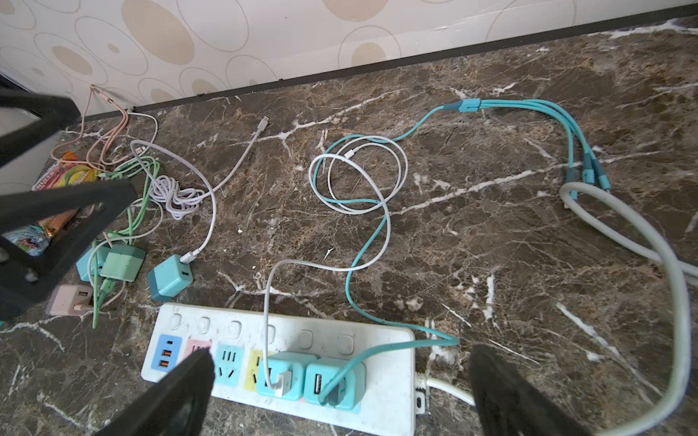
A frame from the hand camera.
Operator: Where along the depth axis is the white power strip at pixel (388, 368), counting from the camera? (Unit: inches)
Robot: approx. 9.0 inches
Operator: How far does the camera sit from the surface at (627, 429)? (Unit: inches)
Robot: approx. 7.5 inches
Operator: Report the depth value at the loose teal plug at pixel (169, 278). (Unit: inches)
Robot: approx. 12.9 inches
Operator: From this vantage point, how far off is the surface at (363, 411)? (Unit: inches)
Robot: approx. 8.8 inches
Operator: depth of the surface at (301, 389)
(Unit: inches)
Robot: approx. 7.9 inches
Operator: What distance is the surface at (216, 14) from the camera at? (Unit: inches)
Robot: approx. 15.0 inches
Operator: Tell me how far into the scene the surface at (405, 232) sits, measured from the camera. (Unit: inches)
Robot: approx. 11.6 inches
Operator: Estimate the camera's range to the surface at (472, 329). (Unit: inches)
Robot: approx. 9.8 inches
